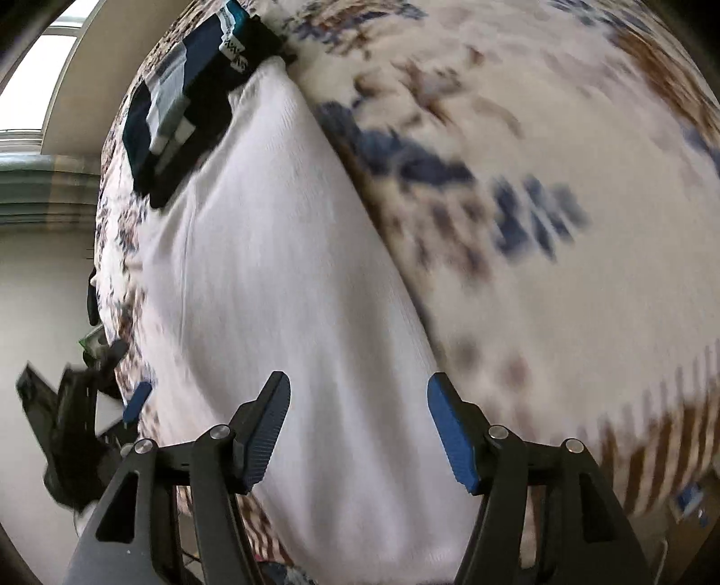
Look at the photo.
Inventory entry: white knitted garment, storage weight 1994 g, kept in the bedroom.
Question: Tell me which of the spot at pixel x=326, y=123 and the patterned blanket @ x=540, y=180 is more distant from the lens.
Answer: The spot at pixel x=326, y=123

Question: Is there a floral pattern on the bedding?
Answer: Yes, there is.

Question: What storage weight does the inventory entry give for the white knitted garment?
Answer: The entry gives a storage weight of 1994 g.

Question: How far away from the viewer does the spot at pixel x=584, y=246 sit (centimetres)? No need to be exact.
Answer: 13 cm

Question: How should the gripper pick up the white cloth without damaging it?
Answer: Pinch a loose fold gently and lift slowly so the fabric doesn't snag or stretch.

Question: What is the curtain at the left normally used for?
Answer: Covering a window to block light

